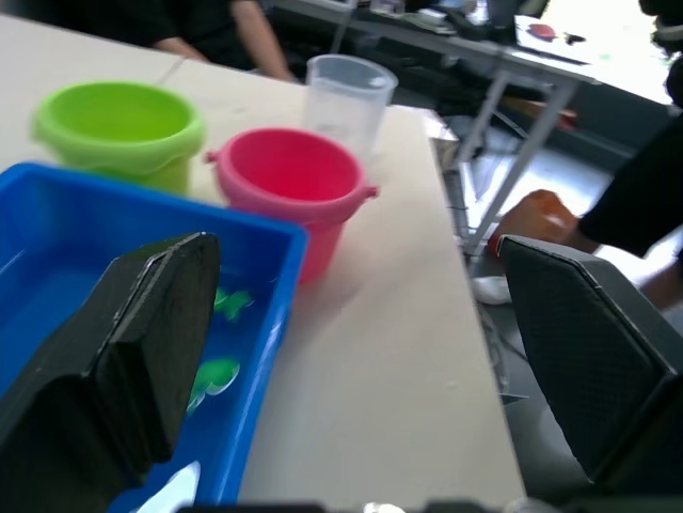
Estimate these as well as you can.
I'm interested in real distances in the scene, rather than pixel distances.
What is the distance between the spot at pixel 582,309 and the spot at pixel 456,289, measured point to point? Roughly is fine.
approx 33 centimetres
What is the distance between the spot at pixel 308,150 and the spot at pixel 91,171, measured point to point? Roughly is fine.
approx 17 centimetres
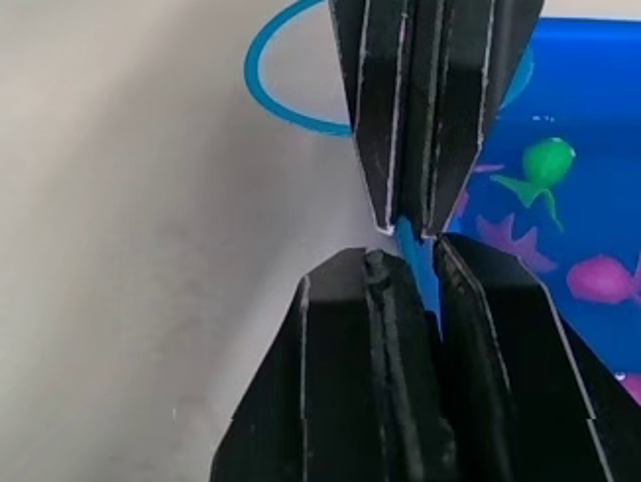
What is the distance between the spot at pixel 396,10 and the spot at pixel 533,189, measured point to point? Roughly is fine.
approx 20 centimetres
What is the distance between the spot at pixel 48,54 and the spot at pixel 364,414, measured point to point? Roughly is fine.
approx 32 centimetres
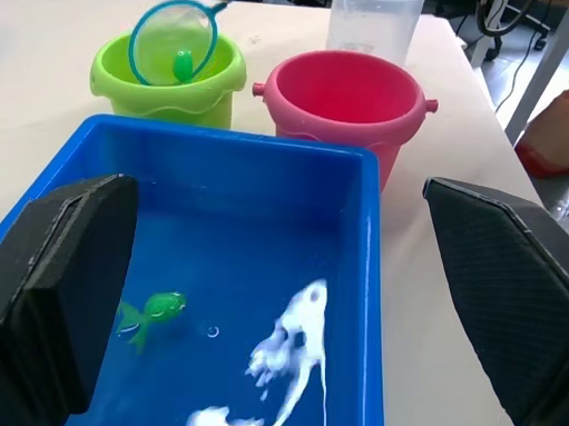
What is the distance between the spot at pixel 513,364 and the spot at pixel 211,317, measured point to point? Roughly is fine.
approx 21 centimetres
What is the distance between the spot at pixel 472,175 and the spot at pixel 19,274, measured point to point? Roughly is fine.
approx 41 centimetres
